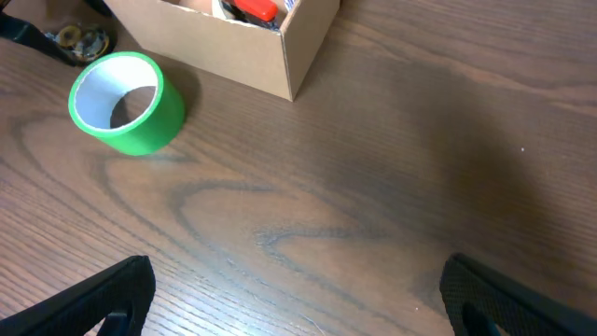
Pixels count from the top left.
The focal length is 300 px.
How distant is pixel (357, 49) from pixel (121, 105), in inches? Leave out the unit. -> 10.4
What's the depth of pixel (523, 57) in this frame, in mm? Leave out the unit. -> 316
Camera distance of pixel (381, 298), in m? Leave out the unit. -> 0.252
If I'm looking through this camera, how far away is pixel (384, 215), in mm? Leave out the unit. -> 273
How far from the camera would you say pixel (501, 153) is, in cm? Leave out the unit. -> 28.4
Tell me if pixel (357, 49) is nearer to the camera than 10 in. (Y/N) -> N.
